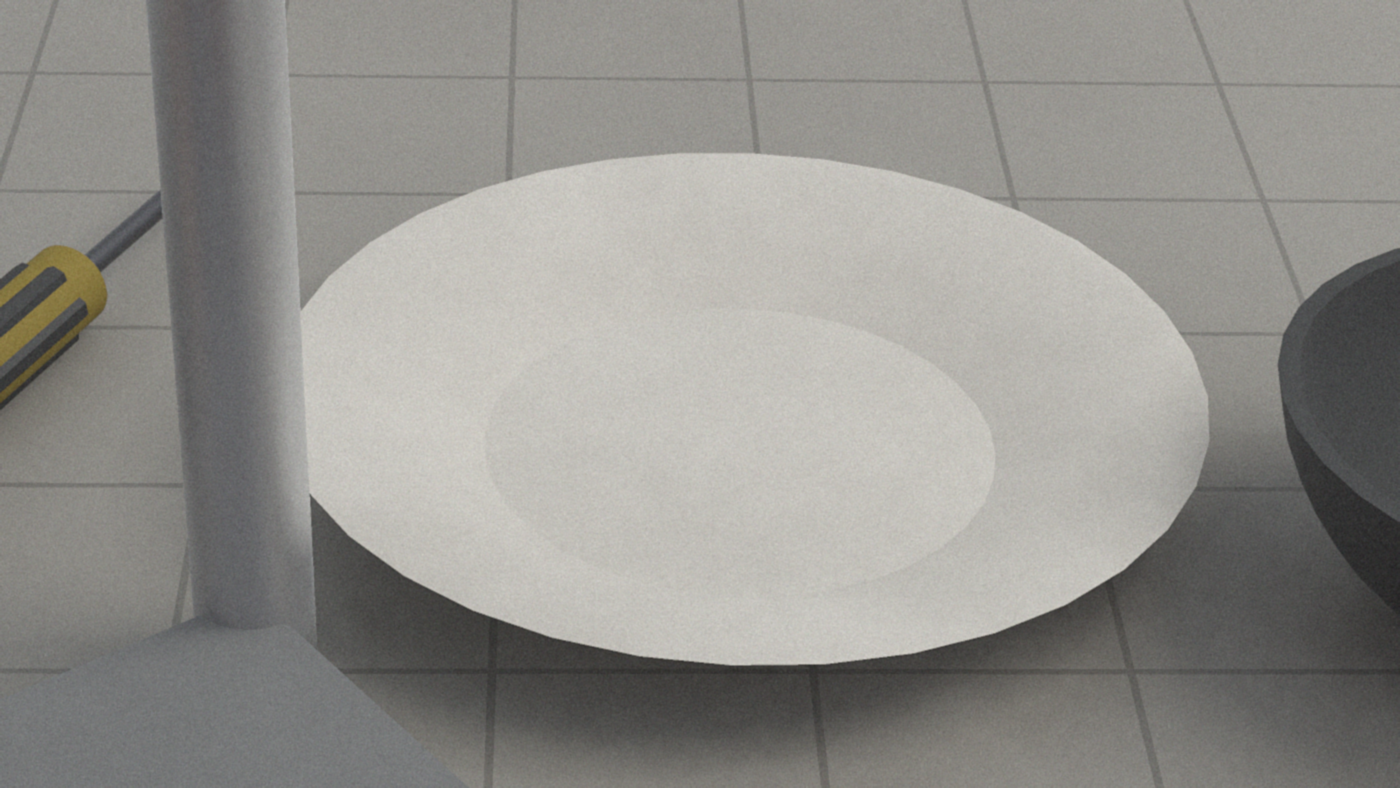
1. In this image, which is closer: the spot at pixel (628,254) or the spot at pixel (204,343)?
spot at pixel (204,343)
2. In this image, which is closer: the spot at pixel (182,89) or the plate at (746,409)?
spot at pixel (182,89)
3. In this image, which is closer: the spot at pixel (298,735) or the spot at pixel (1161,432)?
spot at pixel (298,735)
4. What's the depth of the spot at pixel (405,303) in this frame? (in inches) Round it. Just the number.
19
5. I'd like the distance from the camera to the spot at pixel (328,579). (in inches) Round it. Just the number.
18
